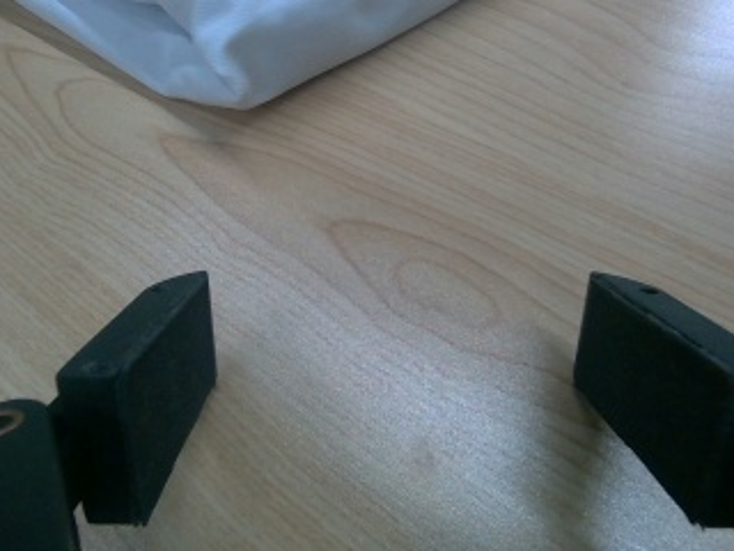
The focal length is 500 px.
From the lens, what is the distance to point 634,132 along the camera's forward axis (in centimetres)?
14.3

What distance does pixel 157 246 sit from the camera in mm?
118

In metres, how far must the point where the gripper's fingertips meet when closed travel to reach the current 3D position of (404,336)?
0.007

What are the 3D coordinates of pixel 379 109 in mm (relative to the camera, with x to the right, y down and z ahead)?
(4, -48, 145)

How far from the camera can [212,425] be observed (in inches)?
3.80

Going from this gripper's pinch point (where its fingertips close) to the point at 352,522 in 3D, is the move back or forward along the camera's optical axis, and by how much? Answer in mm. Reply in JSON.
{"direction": "back", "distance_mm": 24}

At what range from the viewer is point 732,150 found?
0.14 metres

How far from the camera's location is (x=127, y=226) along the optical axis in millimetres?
121

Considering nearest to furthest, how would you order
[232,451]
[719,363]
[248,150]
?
1. [719,363]
2. [232,451]
3. [248,150]

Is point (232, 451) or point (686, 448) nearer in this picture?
point (686, 448)

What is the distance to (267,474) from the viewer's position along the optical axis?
93 mm

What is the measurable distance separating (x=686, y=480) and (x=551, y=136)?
100 mm

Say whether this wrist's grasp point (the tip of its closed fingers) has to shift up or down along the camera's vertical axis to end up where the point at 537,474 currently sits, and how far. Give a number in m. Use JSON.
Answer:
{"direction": "down", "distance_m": 0.029}

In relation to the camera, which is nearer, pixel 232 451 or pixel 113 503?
pixel 113 503

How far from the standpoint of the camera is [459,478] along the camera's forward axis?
0.09 m

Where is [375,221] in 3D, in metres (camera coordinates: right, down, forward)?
(0.002, -0.013, 0.124)

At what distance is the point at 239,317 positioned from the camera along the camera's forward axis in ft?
0.36

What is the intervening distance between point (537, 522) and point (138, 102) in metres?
0.15

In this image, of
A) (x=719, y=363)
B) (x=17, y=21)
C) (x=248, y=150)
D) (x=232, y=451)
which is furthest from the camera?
(x=17, y=21)

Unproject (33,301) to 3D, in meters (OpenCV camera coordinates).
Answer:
(-0.075, 0.006, 0.109)

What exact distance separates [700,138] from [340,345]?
11.9 centimetres

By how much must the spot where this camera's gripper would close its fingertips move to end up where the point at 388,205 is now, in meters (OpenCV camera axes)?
(0.000, -0.026, 0.014)

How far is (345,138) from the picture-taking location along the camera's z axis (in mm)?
138

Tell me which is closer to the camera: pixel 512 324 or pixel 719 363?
pixel 719 363

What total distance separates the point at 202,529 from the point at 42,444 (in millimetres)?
44

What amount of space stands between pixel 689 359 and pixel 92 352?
0.08 metres

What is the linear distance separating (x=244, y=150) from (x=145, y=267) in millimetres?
42
